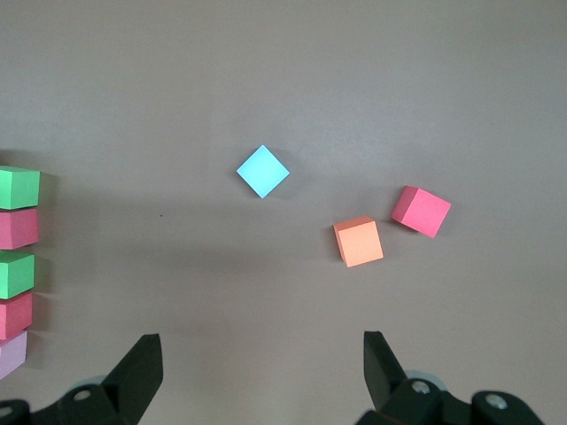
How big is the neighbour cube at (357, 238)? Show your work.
Physical size: about 7.2 cm
Edges: (353, 220), (364, 262)
Size in pixels = sqrt((364 - 353)^2 + (262 - 220)^2) = 43 px
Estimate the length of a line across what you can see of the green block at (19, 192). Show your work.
Physical size: about 6.3 cm
Edges: (19, 168), (19, 207)
Size in pixels = 207 - 168 = 39 px
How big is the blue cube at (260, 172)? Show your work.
Physical size: about 5.9 cm
Edges: (248, 184), (276, 158)
Size in pixels = sqrt((276 - 248)^2 + (184 - 158)^2) = 38 px
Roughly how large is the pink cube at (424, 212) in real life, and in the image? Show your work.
Physical size: about 7.7 cm
Edges: (399, 199), (442, 221)
Size in pixels = sqrt((442 - 399)^2 + (221 - 199)^2) = 48 px
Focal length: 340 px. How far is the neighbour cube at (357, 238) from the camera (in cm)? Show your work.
Depth = focal length * physical size / size in pixels = 340 * 7.2 / 43 = 56.9 cm
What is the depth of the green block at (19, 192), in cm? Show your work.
Depth = focal length * physical size / size in pixels = 340 * 6.3 / 39 = 54.9 cm
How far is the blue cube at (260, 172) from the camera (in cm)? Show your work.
Depth = focal length * physical size / size in pixels = 340 * 5.9 / 38 = 52.8 cm
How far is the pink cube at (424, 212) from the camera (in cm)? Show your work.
Depth = focal length * physical size / size in pixels = 340 * 7.7 / 48 = 54.5 cm
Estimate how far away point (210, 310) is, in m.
0.621
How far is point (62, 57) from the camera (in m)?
0.560
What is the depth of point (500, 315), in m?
0.628
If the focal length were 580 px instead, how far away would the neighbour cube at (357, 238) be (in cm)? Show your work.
Depth = focal length * physical size / size in pixels = 580 * 7.2 / 43 = 97.1 cm
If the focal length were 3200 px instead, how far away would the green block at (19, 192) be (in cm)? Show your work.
Depth = focal length * physical size / size in pixels = 3200 * 6.3 / 39 = 516.9 cm
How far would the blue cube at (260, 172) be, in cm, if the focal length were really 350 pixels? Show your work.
Depth = focal length * physical size / size in pixels = 350 * 5.9 / 38 = 54.3 cm
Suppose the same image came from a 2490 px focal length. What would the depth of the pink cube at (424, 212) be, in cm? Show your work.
Depth = focal length * physical size / size in pixels = 2490 * 7.7 / 48 = 399.4 cm
